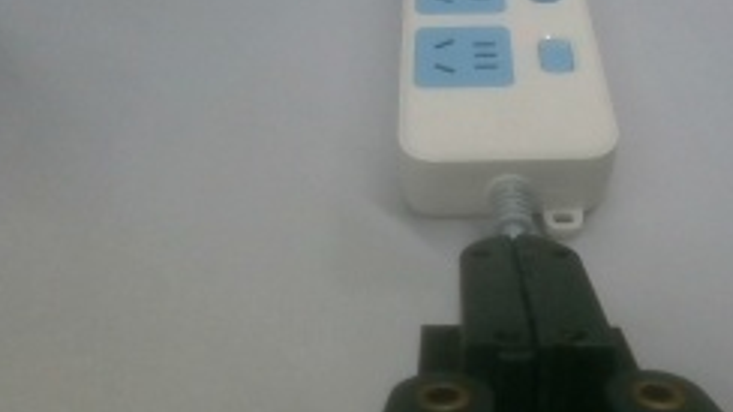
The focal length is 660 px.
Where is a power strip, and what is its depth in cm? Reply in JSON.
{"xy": [506, 115], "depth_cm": 21.4}
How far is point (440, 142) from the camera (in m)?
0.207
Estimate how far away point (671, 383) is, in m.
0.074
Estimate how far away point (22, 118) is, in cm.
25.7
